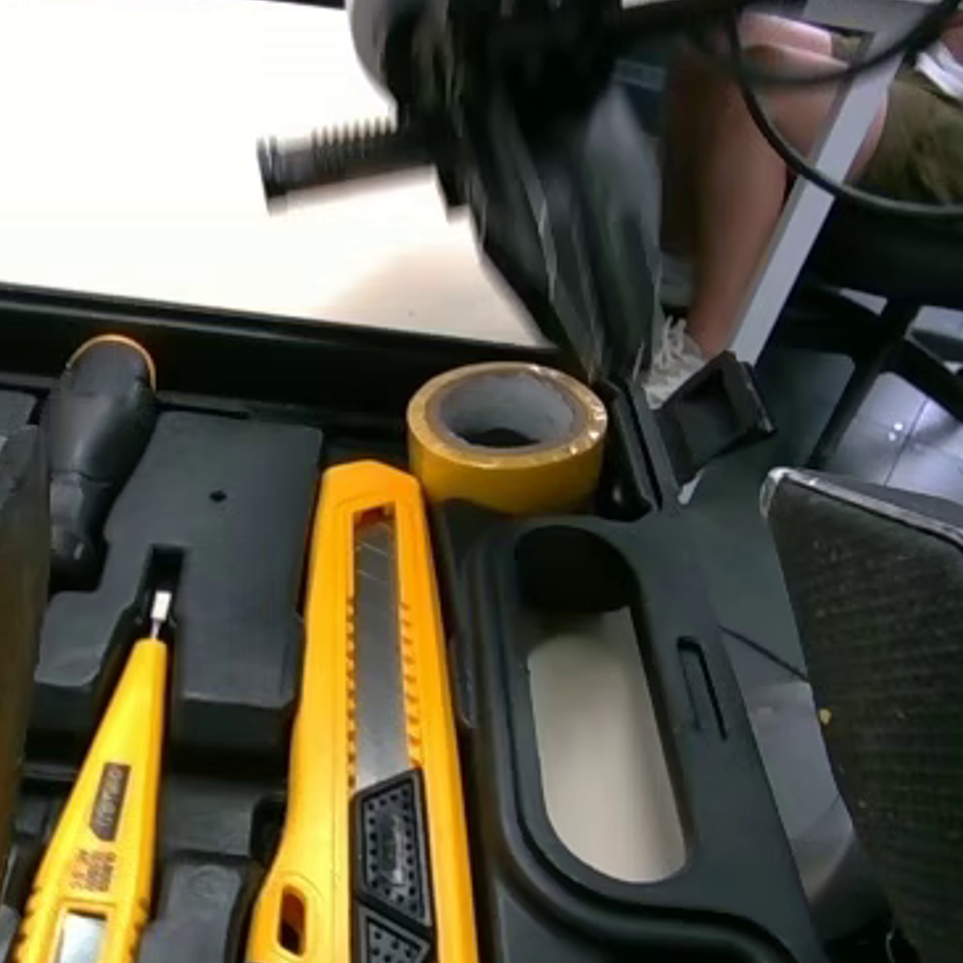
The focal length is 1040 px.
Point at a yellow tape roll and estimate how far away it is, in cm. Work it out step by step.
Pixel: (507, 439)
Opposite edges: (410, 439), (602, 439)
Apparent size = 602 - 410 = 192 px
Actual size ≈ 4.4 cm
Distance = focal length × actual size / apparent size = 1040 × 4.4 / 192 = 23.8 cm
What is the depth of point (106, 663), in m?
0.193
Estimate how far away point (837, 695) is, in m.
0.088
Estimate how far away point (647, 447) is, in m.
0.246
